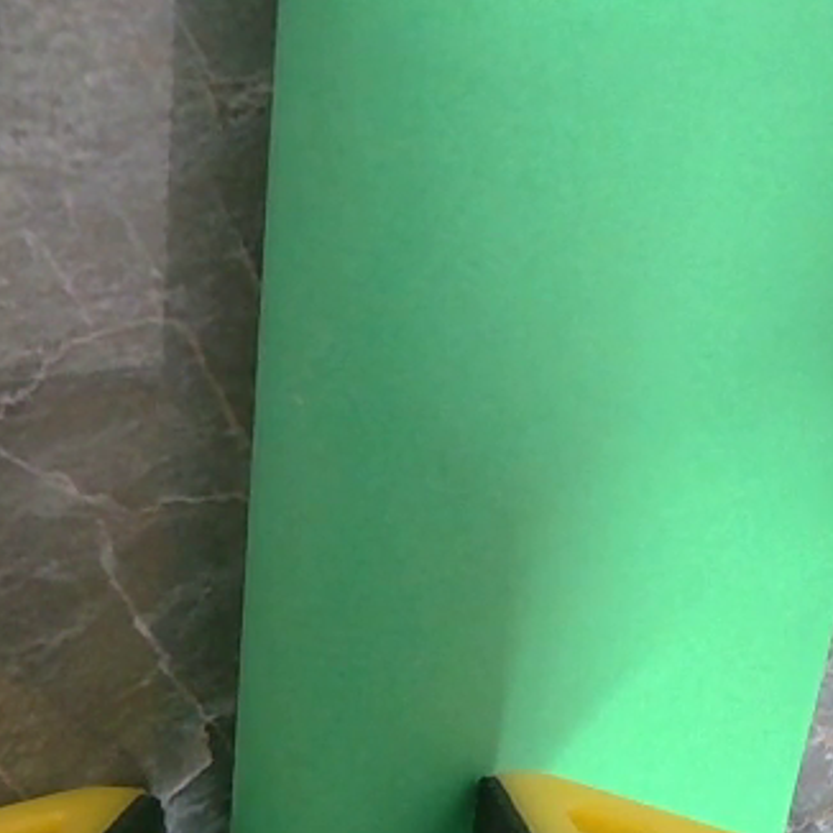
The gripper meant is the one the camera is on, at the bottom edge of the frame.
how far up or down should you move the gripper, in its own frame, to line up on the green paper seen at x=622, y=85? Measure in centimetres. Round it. In tool coordinates, the vertical delta from the gripper's pointing axis to the green paper is 6 cm up.
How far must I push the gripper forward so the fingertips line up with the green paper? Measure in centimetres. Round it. Only counting the approach direction, the green paper is forward of the fingertip plane by 2 cm.
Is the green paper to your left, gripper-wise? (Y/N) N
